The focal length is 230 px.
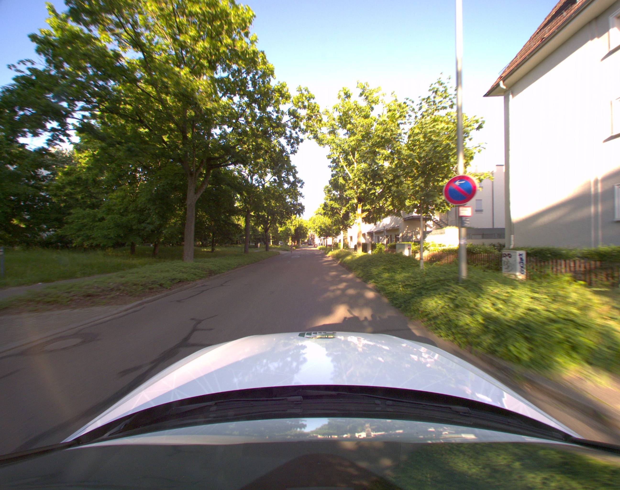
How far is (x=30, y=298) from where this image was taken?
5.68 metres

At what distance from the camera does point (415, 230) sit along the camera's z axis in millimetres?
29145

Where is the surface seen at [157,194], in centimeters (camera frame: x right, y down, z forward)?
(-1020, -314, 1512)

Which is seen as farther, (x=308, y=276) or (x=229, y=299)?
(x=308, y=276)

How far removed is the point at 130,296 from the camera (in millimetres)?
6733

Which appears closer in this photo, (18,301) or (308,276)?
(18,301)

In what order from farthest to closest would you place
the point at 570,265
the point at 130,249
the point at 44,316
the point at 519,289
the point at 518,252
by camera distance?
the point at 130,249
the point at 518,252
the point at 570,265
the point at 44,316
the point at 519,289

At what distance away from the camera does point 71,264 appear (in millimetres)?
11137

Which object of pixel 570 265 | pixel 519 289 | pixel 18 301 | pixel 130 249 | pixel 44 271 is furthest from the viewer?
pixel 130 249

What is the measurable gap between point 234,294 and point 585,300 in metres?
7.51

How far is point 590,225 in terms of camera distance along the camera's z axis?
9151 millimetres

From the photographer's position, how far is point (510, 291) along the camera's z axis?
3.93 m

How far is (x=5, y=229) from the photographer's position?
22462 mm

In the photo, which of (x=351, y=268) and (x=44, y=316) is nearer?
(x=44, y=316)

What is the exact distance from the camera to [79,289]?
6256 mm

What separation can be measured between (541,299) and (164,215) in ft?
60.4

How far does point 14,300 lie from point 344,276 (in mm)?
9901

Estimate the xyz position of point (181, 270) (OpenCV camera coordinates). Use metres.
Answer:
(-5.62, 1.13, 9.82)

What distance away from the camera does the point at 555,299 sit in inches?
142

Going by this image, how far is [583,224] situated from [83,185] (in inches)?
1146

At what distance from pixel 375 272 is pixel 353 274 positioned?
226 cm

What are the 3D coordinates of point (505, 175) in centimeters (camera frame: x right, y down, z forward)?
(1089, -383, 1321)

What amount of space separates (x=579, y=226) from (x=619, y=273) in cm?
523
